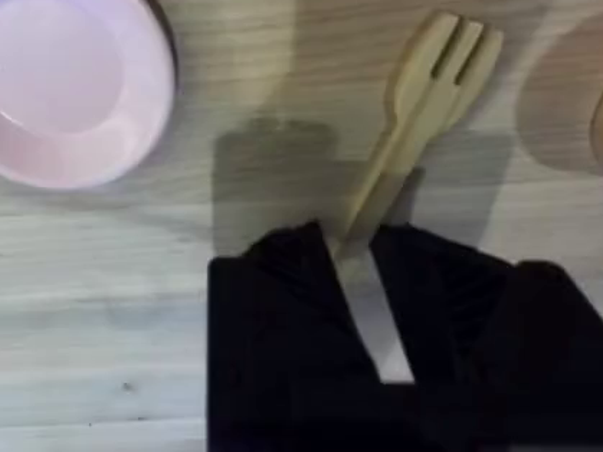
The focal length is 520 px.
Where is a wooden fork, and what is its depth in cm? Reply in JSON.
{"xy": [442, 72], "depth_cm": 17.2}
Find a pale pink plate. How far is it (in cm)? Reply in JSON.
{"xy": [39, 56], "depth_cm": 16.2}
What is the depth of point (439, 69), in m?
0.171
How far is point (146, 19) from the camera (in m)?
0.150
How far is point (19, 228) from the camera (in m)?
0.205
